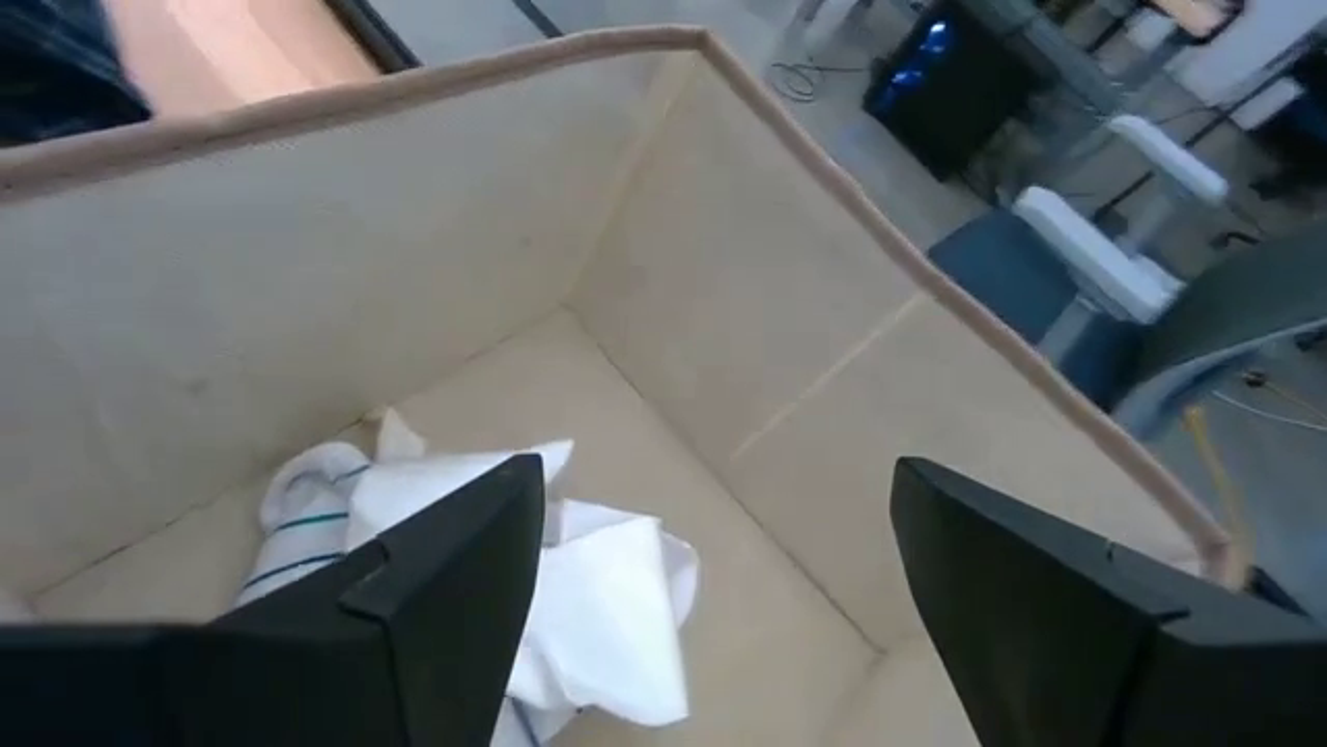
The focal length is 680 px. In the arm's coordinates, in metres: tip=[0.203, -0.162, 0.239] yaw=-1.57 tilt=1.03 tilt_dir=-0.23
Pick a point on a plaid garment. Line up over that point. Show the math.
Plaid garment: pixel (67, 92)
Going straight down, the gripper lands at: (484, 724)
Offset right in the image ≈ -0.256 m
Offset up in the image ≈ 0.261 m
Image right, in the arm's axes = (cos(yaw), sin(yaw)) = (cos(-1.57), sin(-1.57)) = (0.001, -1.000)
Image up, in the arm's axes = (-sin(yaw), cos(yaw)) = (1.000, 0.001)
Move = offset right · image right + offset up · image up = -0.256 · (0.001, -1.000) + 0.261 · (1.000, 0.001) = (0.261, 0.256) m
Target = tip + move = (0.203, -0.162) + (0.261, 0.256) = (0.464, 0.094) m
Distance to move = √(0.261² + 0.256²) = 0.366 m
Already lined up (within 0.02 m)? 0.366 ≥ 0.02, so no
